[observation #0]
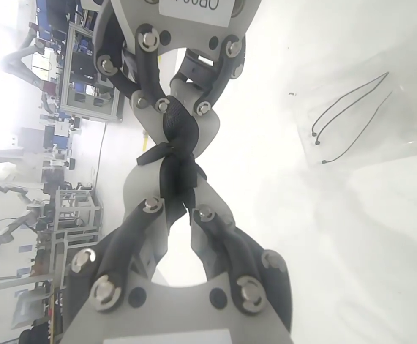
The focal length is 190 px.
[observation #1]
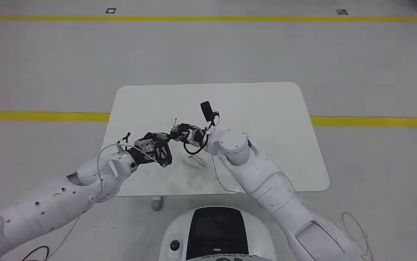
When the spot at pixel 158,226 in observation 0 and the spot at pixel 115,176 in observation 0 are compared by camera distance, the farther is the spot at pixel 115,176 in observation 0.
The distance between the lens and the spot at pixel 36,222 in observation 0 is 3140 millimetres.
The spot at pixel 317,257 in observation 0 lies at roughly 273 millimetres from the camera.
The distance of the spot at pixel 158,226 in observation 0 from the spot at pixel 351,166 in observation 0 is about 253 millimetres.
